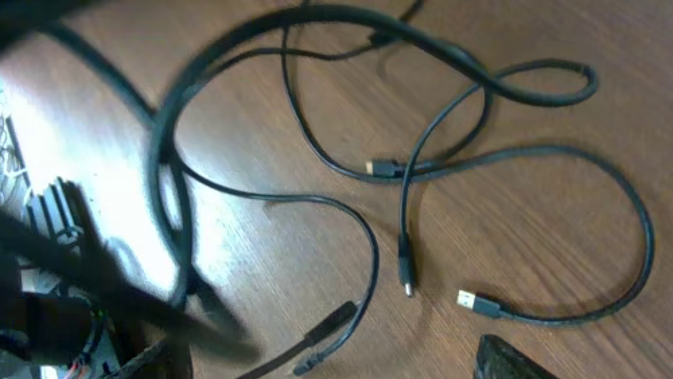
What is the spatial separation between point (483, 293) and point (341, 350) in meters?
0.12

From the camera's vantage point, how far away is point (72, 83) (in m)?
0.61

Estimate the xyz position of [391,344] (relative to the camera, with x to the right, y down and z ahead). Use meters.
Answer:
(0.043, 0.121, 0.339)

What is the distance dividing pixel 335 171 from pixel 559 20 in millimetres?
237

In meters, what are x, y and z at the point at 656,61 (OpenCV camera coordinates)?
(0.251, -0.101, 0.342)

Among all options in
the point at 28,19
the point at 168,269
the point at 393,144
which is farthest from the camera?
the point at 168,269

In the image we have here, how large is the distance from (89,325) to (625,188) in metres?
0.47

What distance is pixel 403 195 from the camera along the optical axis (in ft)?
1.23

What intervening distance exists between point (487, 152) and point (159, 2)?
49.5cm

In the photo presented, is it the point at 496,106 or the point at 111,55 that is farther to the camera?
the point at 111,55

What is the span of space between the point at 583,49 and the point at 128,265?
1.583ft

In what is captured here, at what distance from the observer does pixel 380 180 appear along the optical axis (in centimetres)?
39.0

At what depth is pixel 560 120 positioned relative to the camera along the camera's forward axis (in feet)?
1.16

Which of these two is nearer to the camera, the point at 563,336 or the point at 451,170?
the point at 563,336

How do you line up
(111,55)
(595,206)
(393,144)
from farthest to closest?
(111,55), (393,144), (595,206)

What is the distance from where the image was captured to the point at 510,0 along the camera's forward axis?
0.41 metres

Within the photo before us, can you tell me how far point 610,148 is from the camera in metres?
0.33

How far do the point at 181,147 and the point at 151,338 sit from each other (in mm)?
205

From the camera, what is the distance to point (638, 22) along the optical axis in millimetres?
358

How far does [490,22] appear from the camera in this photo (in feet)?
1.34

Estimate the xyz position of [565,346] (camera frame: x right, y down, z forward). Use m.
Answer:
(0.158, 0.108, 0.298)

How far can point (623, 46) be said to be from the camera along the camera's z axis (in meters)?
0.36

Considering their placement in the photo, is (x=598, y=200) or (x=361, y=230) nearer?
(x=598, y=200)
